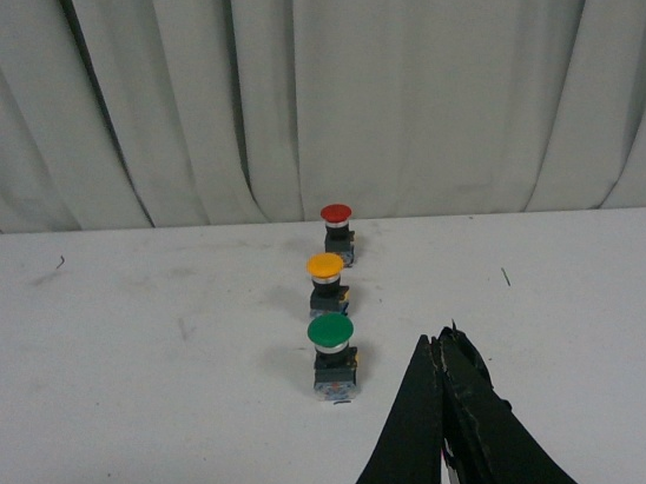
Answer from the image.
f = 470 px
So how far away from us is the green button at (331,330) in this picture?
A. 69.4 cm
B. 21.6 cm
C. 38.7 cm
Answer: C.
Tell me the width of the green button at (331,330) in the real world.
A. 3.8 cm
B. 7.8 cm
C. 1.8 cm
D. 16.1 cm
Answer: A.
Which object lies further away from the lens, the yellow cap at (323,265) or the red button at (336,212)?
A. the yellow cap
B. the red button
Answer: B.
